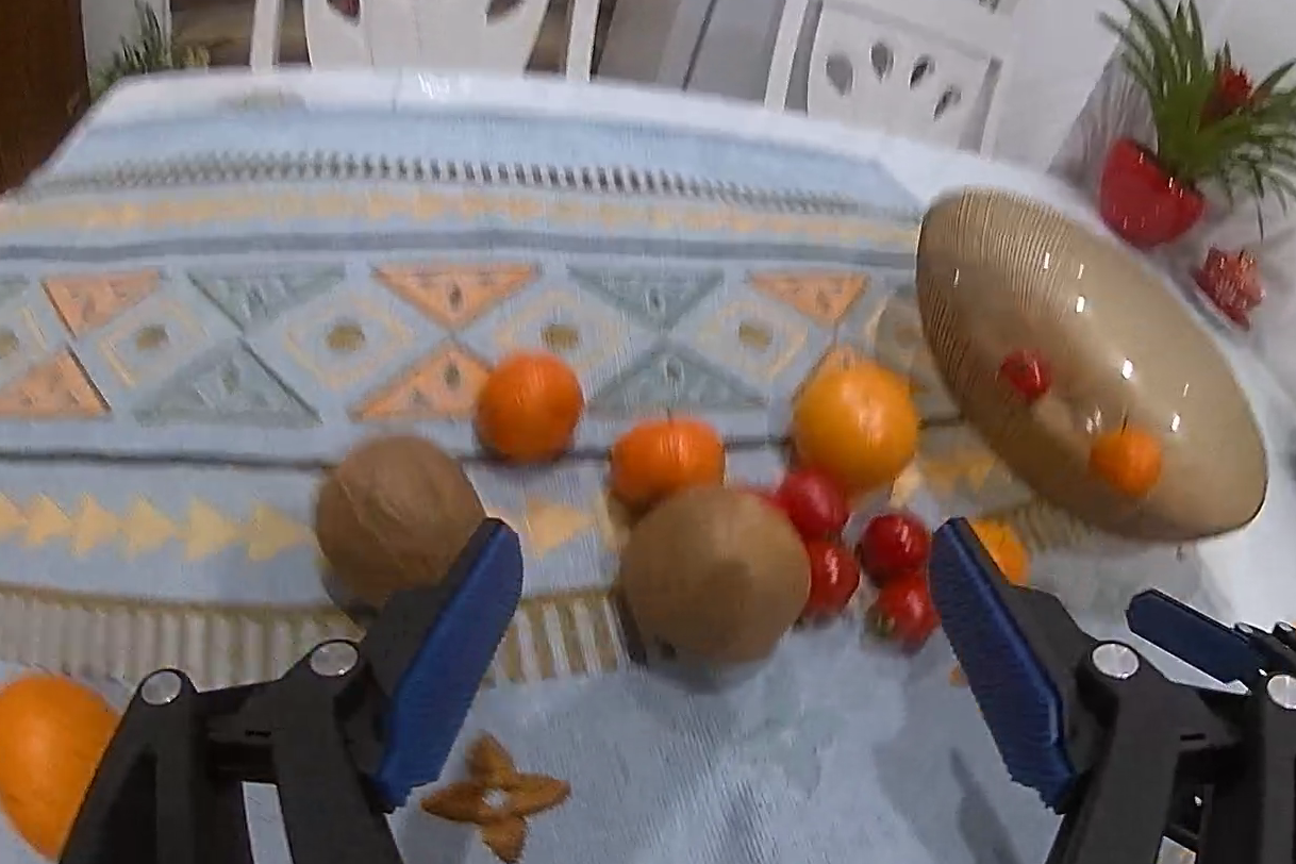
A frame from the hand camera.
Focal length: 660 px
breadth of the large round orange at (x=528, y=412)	0.038 m
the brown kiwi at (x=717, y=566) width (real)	0.059 m
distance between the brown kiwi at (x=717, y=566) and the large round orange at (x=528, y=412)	0.091 m
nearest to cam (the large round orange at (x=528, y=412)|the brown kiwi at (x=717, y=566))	the brown kiwi
